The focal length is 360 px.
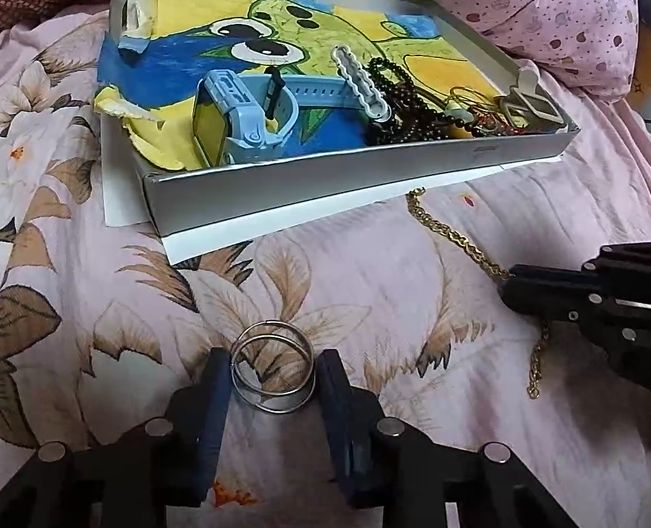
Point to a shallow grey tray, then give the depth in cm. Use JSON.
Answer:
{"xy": [338, 172], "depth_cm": 15.2}

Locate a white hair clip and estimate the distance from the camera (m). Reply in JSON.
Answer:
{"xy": [362, 81], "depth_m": 0.190}

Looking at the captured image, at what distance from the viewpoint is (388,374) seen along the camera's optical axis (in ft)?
0.408

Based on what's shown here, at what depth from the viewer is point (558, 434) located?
0.125 m

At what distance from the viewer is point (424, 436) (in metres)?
0.077

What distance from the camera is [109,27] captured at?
16.1 centimetres

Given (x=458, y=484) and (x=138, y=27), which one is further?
(x=138, y=27)

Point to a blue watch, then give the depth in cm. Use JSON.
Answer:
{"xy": [245, 119], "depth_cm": 12.7}

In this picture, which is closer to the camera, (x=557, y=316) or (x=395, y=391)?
(x=395, y=391)

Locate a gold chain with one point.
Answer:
[461,242]

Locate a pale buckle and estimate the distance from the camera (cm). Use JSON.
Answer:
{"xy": [534, 104], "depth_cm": 26.0}

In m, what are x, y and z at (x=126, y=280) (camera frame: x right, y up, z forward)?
(-0.075, -0.006, 0.121)

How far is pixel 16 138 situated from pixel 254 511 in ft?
0.704

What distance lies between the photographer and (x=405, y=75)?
24.9 centimetres

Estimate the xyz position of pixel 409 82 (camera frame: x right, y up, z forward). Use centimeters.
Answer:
(6.7, 13.6, 24.3)

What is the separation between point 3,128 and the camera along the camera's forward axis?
0.140 metres

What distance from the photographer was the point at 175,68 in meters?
0.195

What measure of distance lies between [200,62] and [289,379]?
0.210 m

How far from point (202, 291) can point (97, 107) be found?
83 millimetres

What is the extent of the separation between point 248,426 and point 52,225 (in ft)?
0.320

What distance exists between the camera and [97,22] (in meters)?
0.214

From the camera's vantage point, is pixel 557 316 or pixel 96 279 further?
pixel 557 316
